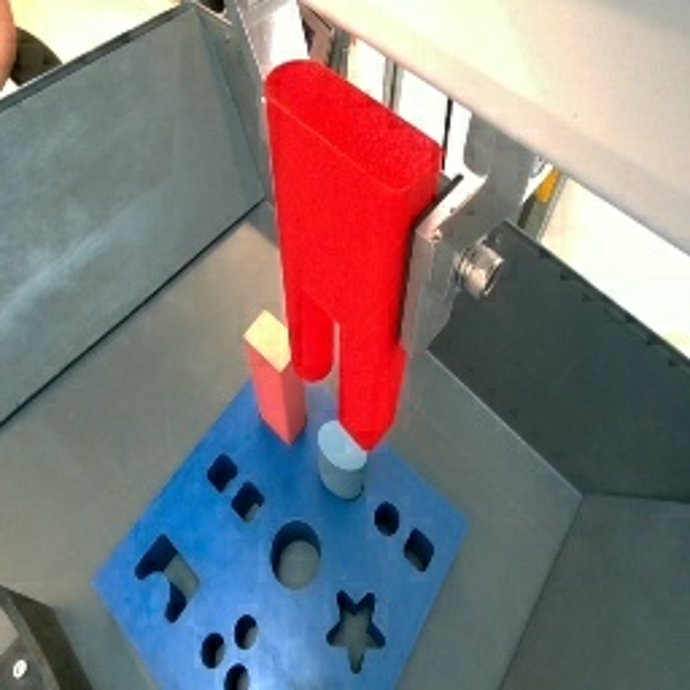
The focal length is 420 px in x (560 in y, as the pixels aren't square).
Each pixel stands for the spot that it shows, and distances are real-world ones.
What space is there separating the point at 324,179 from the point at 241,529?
301 millimetres

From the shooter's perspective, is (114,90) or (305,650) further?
(114,90)

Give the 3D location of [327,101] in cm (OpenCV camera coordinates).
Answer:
(-0.3, -5.0, 11.5)

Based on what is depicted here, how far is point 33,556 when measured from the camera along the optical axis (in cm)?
39.6

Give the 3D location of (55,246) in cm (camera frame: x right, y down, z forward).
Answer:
(-31.9, -8.4, 47.2)

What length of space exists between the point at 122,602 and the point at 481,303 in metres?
0.387

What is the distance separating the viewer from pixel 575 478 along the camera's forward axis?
43.2 cm

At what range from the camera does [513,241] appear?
15.48 inches

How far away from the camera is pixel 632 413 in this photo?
1.210 ft

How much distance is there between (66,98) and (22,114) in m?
0.046

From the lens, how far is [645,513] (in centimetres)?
37.9

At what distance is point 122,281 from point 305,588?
0.354 metres

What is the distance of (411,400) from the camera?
47.7cm

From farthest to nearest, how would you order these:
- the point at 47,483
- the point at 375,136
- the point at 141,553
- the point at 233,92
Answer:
the point at 233,92 > the point at 47,483 > the point at 141,553 > the point at 375,136

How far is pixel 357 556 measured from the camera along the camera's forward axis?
14.03 inches

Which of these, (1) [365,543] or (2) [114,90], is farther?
(2) [114,90]

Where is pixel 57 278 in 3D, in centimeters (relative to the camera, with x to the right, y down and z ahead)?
(-31.7, -5.6, 47.3)

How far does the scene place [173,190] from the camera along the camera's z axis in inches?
21.27

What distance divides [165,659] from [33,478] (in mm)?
224

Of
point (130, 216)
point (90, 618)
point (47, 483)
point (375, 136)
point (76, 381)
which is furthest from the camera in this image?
point (130, 216)

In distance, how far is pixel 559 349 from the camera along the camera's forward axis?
0.395 metres

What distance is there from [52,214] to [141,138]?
0.123 meters
